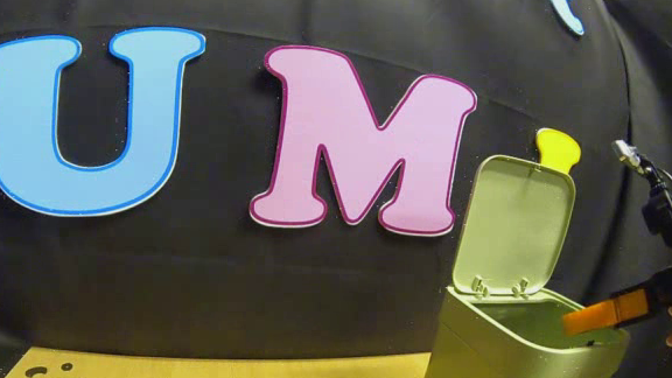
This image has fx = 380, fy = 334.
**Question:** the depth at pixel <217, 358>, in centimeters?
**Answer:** 58.9 cm.

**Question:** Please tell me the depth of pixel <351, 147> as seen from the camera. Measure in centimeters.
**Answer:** 53.2 cm.

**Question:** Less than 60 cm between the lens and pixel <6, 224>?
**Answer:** Yes.

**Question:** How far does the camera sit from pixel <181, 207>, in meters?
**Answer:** 0.476 m.

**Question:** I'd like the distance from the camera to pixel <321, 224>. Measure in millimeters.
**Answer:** 559 mm.

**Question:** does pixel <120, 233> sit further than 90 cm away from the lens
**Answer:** No.

